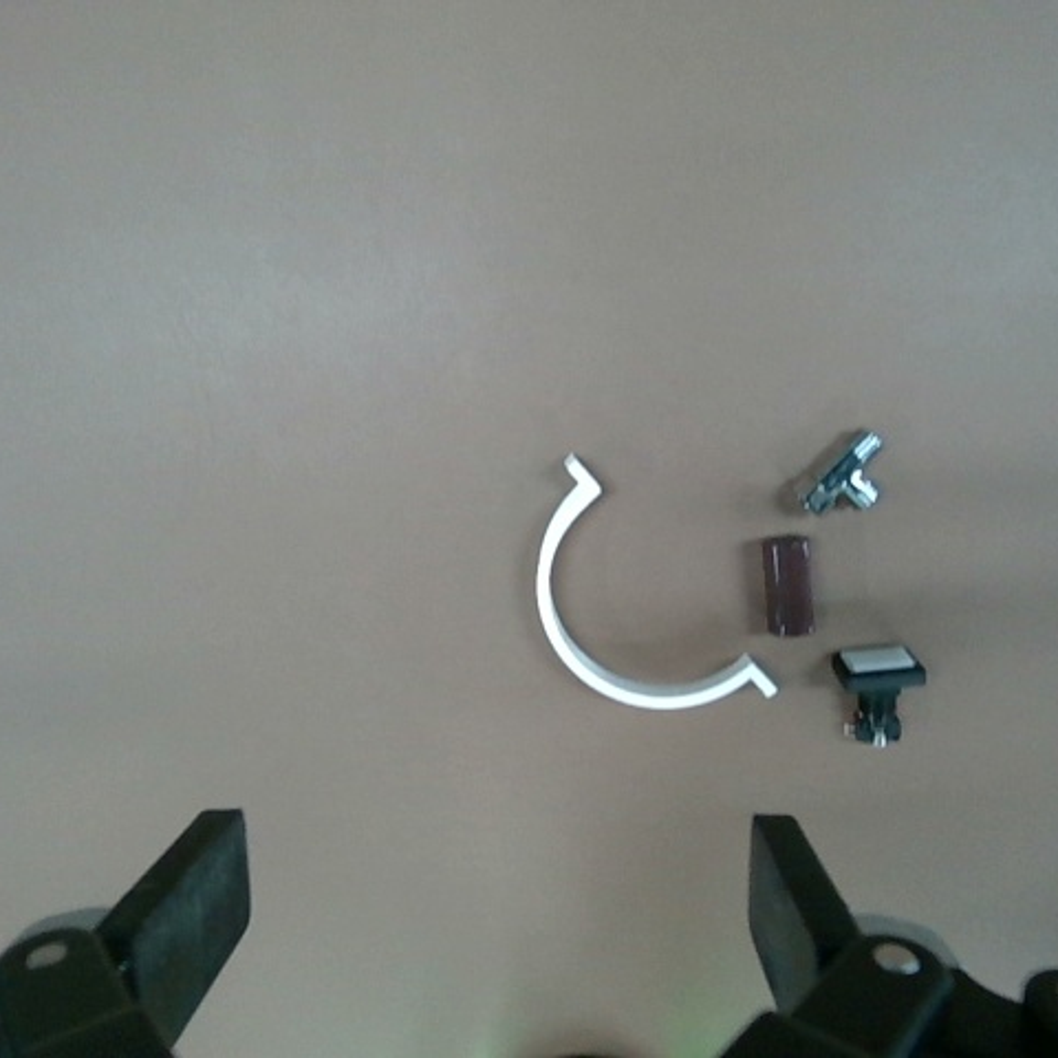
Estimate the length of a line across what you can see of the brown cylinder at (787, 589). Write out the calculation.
Physical size ≈ 6.3 cm
Opposite edges: (784, 535), (790, 634)
Apparent size = √((790 − 784)² + (634 − 535)²) = 99 px
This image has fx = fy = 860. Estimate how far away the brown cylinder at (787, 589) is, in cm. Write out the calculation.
Depth = focal length × physical size / apparent size = 860 × 6.3 / 99 = 54.7 cm
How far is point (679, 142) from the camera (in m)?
0.51
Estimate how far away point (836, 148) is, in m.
0.51
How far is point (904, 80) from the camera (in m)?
0.50
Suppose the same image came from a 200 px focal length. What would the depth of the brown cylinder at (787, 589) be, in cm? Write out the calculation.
Depth = focal length × physical size / apparent size = 200 × 6.3 / 99 = 12.7 cm
